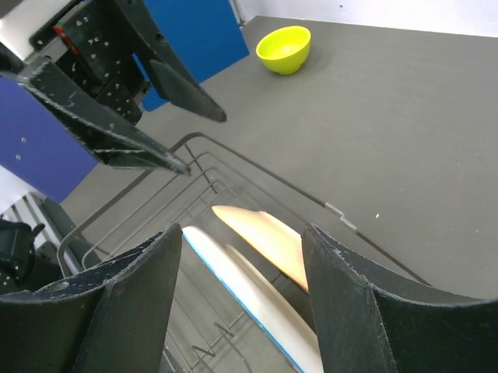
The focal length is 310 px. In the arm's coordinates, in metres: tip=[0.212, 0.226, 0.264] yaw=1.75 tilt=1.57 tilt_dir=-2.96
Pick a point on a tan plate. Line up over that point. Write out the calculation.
Tan plate: at (275, 240)
Going straight down, the gripper lands at: (315, 346)
Error right in the picture ≈ 0.003 m
Error up in the picture ≈ 0.029 m
Picture right, in the arm's axes = (cos(yaw), sin(yaw)) = (cos(1.75), sin(1.75)) = (-0.178, 0.984)
Picture up, in the arm's axes = (-sin(yaw), cos(yaw)) = (-0.984, -0.178)
Move = error right × picture right + error up × picture up = 0.003 × (-0.178, 0.984) + 0.029 × (-0.984, -0.178) = (-0.029, -0.002) m
Goal = tip + move = (0.212, 0.226) + (-0.029, -0.002) = (0.183, 0.224) m
Length of the move = √((-0.029)² + (-0.002)²) = 0.029 m
Lined up before the move (within 0.02 m)? 0.029 ≥ 0.02, so no
